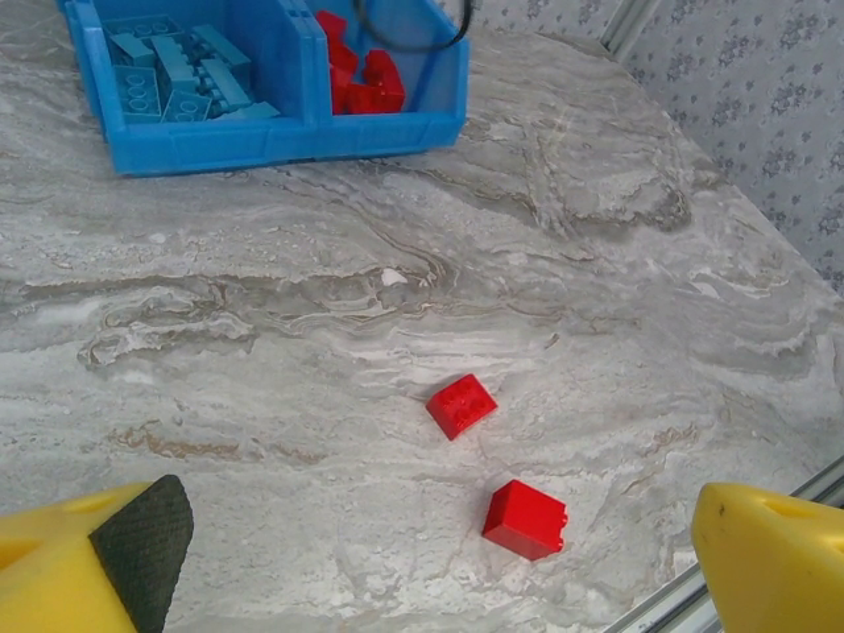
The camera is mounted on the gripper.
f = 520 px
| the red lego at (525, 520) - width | 4.9 centimeters |
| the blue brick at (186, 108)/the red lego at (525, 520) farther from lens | the blue brick |
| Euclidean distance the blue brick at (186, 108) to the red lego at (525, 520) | 41.5 centimeters |
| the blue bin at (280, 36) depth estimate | 41.7 centimeters |
